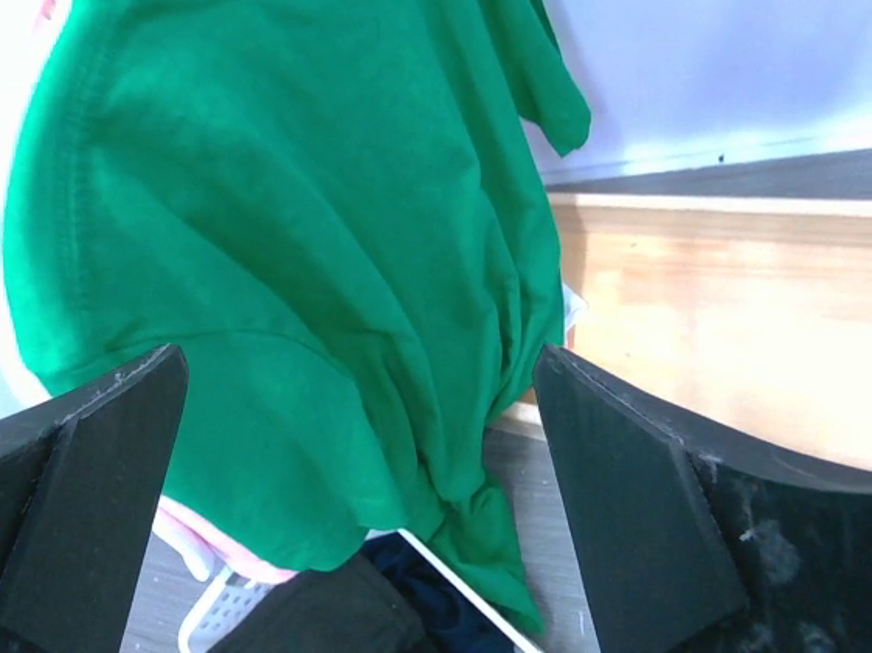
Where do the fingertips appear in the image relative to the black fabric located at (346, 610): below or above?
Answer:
above
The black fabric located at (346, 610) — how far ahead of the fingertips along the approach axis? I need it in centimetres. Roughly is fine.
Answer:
2 centimeters
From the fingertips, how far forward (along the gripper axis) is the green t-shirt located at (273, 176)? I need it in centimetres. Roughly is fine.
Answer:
12 centimeters
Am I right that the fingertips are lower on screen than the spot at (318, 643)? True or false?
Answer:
false
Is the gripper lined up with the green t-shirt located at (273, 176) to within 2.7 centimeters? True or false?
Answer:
false
